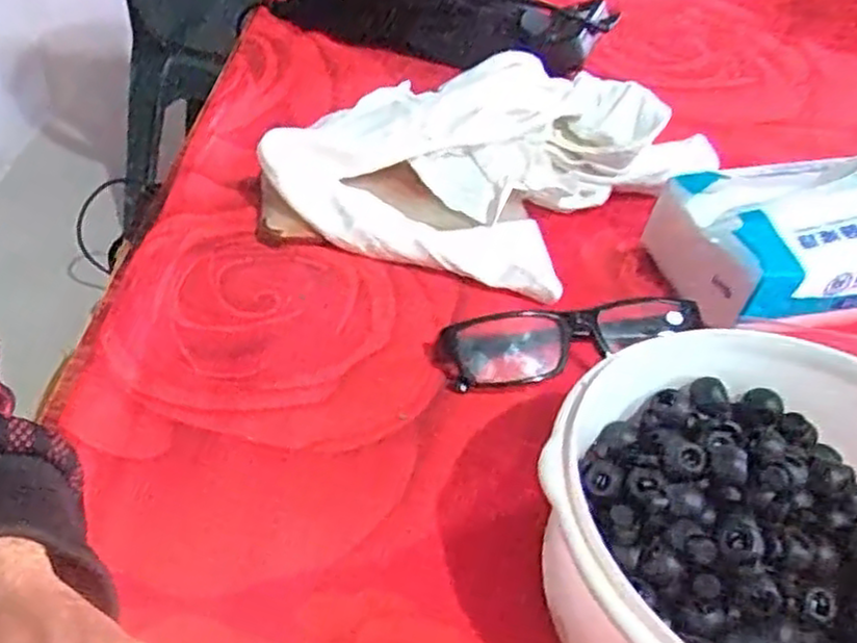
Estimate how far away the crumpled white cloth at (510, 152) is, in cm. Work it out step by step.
Edge pixels: (257, 146), (717, 167)
Actual size: about 28.6 cm
Apparent size = sqrt((717 - 257)^2 + (167 - 146)^2) = 460 px
Focal length: about 760 px
Depth = focal length * actual size / apparent size = 760 * 28.6 / 460 = 47.3 cm
